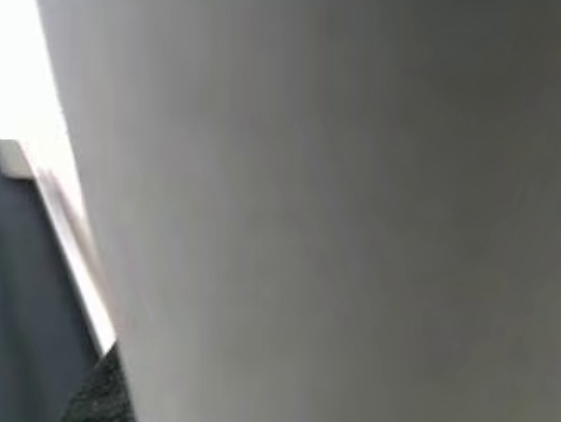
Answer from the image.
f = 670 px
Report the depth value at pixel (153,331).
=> 65 millimeters.
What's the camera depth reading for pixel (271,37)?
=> 47 millimeters.
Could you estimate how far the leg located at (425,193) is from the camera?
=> 51 millimeters.
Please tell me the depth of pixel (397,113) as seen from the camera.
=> 48 millimeters.
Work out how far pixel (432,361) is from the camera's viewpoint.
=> 57 millimeters.
